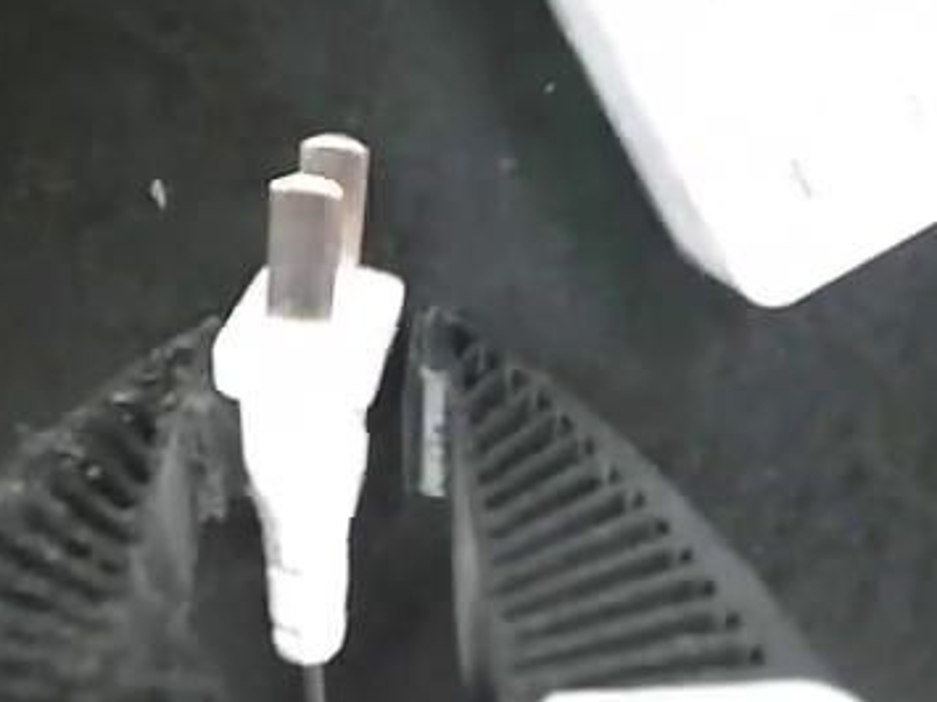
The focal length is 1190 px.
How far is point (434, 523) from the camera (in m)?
0.127
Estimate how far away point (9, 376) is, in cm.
12.1
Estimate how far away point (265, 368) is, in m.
0.108
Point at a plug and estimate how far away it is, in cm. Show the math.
Pixel: (304, 339)
Edge pixels: (216, 382), (367, 408)
Size in the image = √((367 - 216)² + (408 - 382)²) = 153 px
True size ≈ 1.4 cm
Distance from the camera = focal length · true size / size in the image = 1190 · 1.4 / 153 = 10.9 cm
